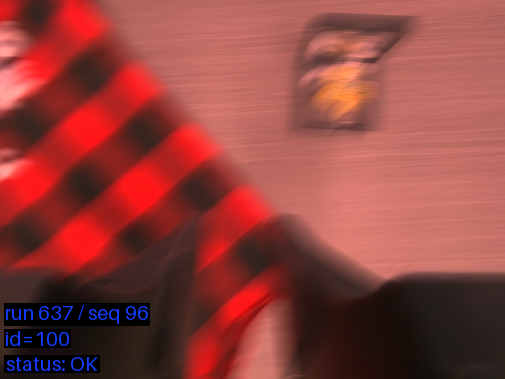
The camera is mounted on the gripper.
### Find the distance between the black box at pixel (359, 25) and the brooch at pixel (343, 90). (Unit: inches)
3.1 inches

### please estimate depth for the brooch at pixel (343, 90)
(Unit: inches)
12.4 inches

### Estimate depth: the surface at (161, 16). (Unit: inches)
12.7 inches

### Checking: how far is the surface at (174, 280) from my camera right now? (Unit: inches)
3.4 inches

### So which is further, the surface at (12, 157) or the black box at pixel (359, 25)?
the surface at (12, 157)

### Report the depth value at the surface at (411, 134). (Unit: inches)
12.8 inches

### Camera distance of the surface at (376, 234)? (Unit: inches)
13.0 inches

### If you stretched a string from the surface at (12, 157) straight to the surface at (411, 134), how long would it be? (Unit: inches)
15.1 inches

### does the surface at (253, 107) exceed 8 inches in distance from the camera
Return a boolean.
true

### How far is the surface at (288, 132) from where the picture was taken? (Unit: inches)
12.8 inches

